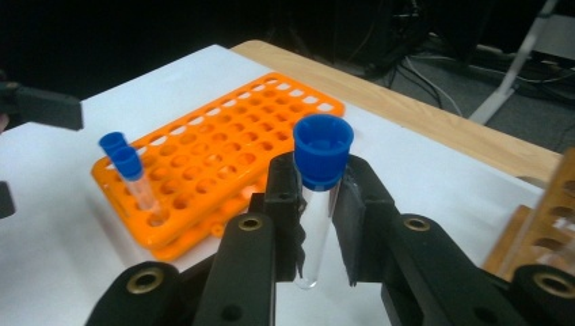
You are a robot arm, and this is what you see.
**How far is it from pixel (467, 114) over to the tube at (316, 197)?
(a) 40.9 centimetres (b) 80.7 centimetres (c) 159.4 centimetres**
(c) 159.4 centimetres

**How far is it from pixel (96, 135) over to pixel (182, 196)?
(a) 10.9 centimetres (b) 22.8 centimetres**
(b) 22.8 centimetres

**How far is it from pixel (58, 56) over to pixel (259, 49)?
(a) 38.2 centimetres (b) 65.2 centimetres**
(b) 65.2 centimetres

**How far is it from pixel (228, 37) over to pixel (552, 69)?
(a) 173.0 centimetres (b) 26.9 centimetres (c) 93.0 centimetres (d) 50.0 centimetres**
(a) 173.0 centimetres

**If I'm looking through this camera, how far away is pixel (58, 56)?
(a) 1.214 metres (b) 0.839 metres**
(b) 0.839 metres

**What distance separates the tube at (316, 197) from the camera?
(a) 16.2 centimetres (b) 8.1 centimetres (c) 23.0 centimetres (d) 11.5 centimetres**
(b) 8.1 centimetres

